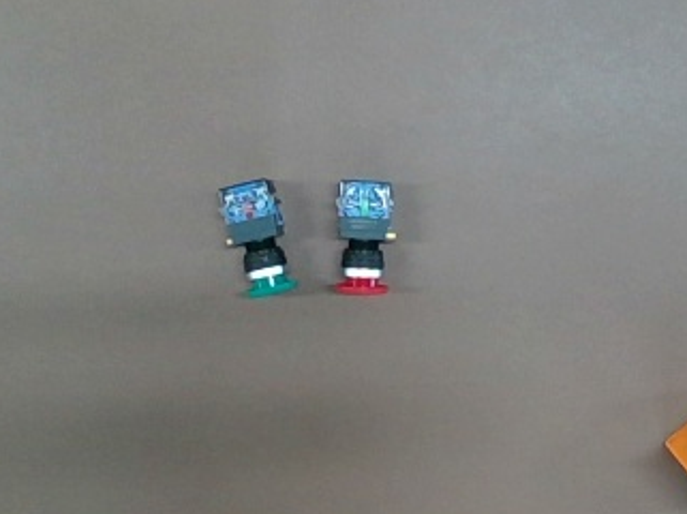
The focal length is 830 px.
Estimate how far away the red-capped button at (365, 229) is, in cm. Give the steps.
True span ≈ 7.9 cm
Endpoints: (365, 178), (365, 294)
Span in the image = 294 − 178 = 116 px
Distance from the camera = focal length × true span ÷ span in the image = 830 × 7.9 ÷ 116 = 56.5 cm
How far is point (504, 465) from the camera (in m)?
0.616
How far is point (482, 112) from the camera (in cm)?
57.5
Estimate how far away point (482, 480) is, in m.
0.618
